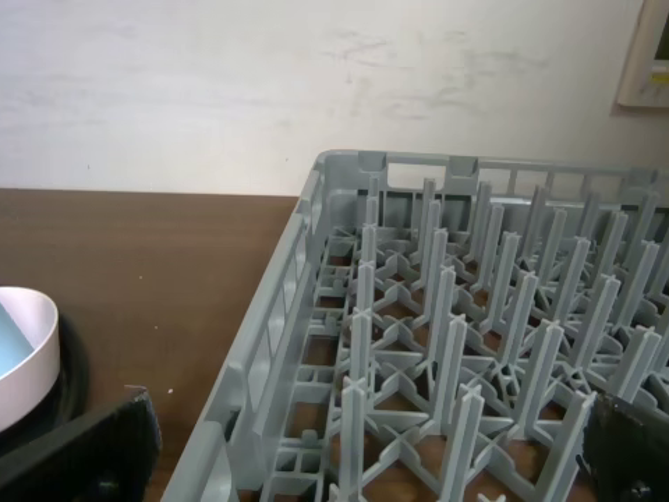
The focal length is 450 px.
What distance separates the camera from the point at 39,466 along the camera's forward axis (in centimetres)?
6.6

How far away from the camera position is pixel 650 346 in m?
0.235

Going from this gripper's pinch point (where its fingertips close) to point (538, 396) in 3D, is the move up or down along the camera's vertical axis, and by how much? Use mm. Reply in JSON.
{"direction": "down", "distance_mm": 54}

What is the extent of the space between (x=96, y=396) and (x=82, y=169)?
408 millimetres

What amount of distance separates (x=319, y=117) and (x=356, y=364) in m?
0.395

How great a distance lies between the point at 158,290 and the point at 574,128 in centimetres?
53.4

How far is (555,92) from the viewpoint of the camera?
544 millimetres

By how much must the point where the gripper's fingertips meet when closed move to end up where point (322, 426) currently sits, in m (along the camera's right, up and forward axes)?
(-0.014, -0.074, 0.188)

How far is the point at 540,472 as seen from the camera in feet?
0.838

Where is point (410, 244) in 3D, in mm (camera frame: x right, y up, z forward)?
(81, 7, 472)

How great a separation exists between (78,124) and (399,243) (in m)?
0.441

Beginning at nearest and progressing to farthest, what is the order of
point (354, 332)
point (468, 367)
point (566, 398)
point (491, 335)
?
point (354, 332) < point (566, 398) < point (468, 367) < point (491, 335)

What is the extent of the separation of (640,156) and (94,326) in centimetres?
67.1

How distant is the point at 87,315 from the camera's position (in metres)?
0.406

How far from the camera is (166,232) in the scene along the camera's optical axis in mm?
540

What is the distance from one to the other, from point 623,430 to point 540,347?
0.613ft

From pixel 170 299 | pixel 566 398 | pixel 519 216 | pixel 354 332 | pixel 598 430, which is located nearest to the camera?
pixel 598 430

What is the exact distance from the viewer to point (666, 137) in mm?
564

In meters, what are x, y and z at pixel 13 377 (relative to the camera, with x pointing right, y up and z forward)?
(-0.190, -0.075, 0.283)

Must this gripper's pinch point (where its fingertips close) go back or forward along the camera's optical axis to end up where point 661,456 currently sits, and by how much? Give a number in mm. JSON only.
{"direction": "back", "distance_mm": 27}

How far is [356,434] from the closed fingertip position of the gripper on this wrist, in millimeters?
125

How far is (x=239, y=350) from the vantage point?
0.699 ft

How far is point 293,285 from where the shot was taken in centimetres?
30.4

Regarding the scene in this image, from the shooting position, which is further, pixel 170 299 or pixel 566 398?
pixel 170 299

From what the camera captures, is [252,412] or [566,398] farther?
[566,398]

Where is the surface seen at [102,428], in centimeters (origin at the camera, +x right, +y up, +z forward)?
(-3.9, -3.0, 7.9)
